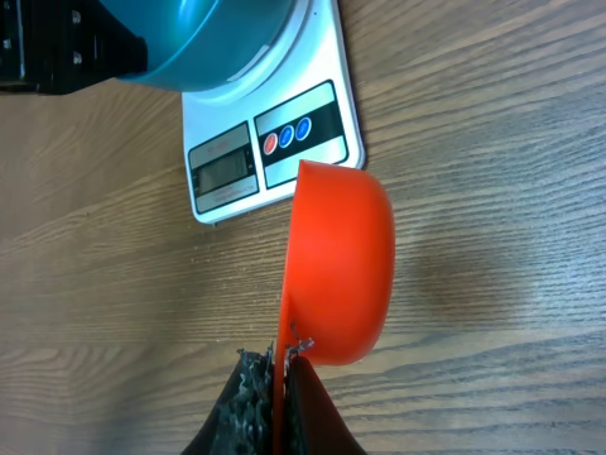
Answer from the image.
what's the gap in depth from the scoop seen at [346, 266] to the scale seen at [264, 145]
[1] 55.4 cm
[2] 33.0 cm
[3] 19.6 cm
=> 3
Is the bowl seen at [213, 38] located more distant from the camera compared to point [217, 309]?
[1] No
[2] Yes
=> 1
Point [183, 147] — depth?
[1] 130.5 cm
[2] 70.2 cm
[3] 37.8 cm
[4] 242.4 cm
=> 3
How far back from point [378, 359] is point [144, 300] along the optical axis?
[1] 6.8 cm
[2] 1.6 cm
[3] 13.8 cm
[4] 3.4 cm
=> 3
